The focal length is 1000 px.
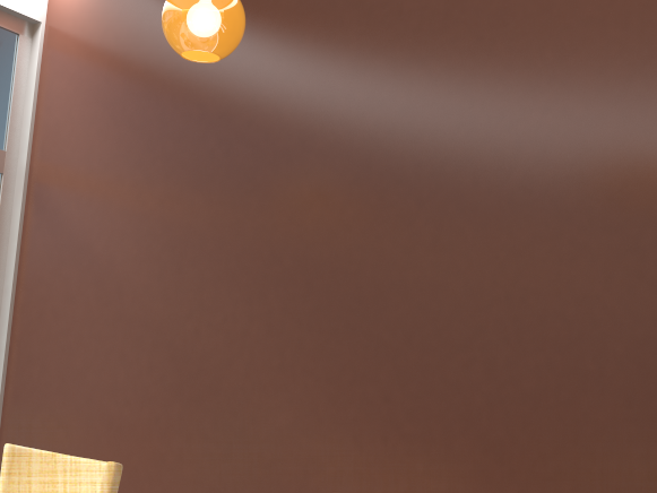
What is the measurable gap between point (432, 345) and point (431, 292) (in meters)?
0.24

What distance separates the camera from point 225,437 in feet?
16.7

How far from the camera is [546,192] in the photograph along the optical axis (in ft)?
13.6

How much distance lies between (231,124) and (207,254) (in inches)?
28.1

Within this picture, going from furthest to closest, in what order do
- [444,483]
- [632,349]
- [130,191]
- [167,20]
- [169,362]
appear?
[130,191] > [169,362] > [444,483] > [632,349] > [167,20]

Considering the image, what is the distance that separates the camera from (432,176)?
15.0ft

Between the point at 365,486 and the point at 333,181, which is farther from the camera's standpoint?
the point at 333,181

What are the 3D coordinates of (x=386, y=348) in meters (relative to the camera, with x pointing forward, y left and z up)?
(4.60, -0.26, -0.47)

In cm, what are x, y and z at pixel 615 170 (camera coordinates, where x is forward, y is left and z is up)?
(394, -112, 30)

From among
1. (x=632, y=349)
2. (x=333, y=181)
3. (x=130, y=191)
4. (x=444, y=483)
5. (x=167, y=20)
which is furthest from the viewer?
(x=130, y=191)

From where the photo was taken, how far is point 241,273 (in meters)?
5.20

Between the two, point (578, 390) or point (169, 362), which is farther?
point (169, 362)

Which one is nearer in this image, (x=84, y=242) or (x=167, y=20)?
(x=167, y=20)

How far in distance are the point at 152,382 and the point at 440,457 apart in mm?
1830

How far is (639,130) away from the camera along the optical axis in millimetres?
3882

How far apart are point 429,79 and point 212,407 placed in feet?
6.57

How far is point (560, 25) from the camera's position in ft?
13.8

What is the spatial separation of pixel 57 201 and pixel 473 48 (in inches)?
112

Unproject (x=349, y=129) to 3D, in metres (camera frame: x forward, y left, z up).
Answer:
(4.91, -0.10, 0.57)

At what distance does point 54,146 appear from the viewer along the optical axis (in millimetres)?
6152

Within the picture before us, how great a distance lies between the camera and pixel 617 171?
3929 mm

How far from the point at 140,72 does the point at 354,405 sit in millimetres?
2440

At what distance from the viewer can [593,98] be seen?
405 centimetres
